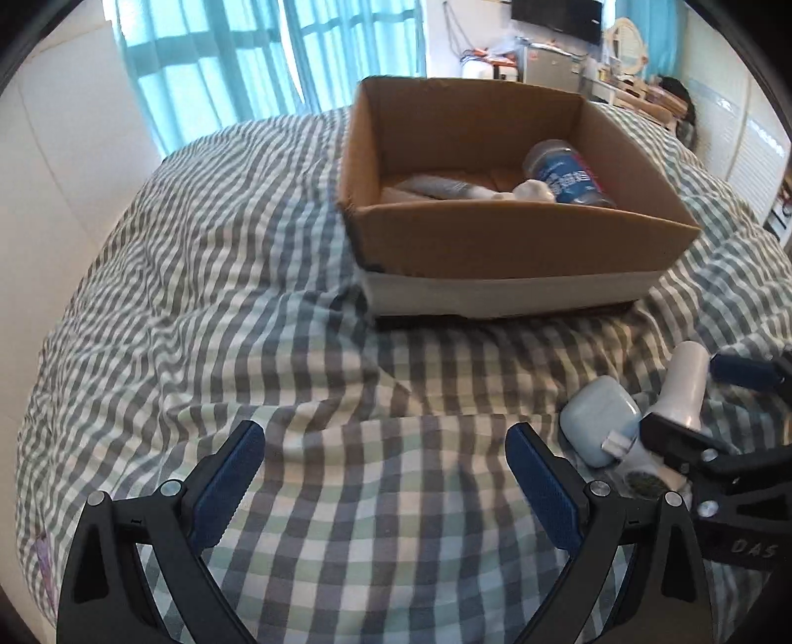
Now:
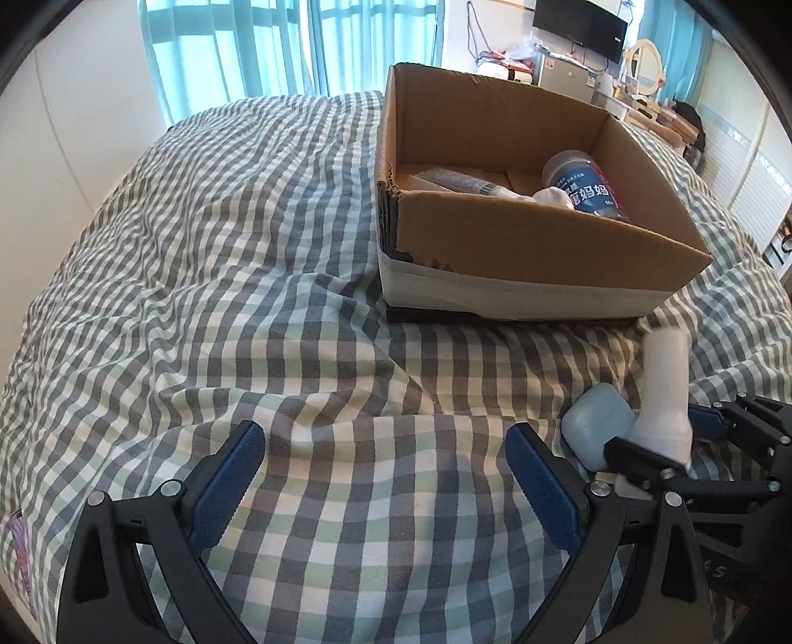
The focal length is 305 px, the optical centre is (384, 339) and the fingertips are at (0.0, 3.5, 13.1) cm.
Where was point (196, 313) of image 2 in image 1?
[198, 337]
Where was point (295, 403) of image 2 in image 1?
[286, 412]
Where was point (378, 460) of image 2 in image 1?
[367, 462]
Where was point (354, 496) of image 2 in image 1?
[344, 497]
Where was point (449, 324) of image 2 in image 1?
[436, 327]
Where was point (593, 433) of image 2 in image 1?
[593, 426]
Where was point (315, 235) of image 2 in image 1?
[304, 254]
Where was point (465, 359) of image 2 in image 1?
[453, 360]
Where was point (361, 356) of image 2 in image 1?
[348, 365]
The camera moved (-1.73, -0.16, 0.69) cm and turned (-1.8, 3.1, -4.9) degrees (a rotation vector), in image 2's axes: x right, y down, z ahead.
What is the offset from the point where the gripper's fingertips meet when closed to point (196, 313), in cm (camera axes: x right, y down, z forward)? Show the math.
Match in image 1: (198, 337)
Lens distortion: too large to triangulate
Depth by eye: about 17.0 cm
Right of the camera: about -12.1 cm
Down from the camera: about -1.7 cm
Offset = (right, down, depth) - fingertips = (-12.1, -1.7, 17.0) - (0.0, 3.5, 13.1) = (-12.1, -5.2, 3.9) cm
Between the fingers? no
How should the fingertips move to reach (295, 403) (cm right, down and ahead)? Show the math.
Match in image 1: (286, 412)
Lens distortion: too large to triangulate
Depth by eye: about 13.3 cm
Right of the camera: about -4.0 cm
Down from the camera: about 2.9 cm
Offset = (right, down, depth) - fingertips = (-4.0, 2.9, 13.3) - (0.0, 3.5, 13.1) = (-4.0, -0.6, 0.2) cm
Between the fingers? maybe
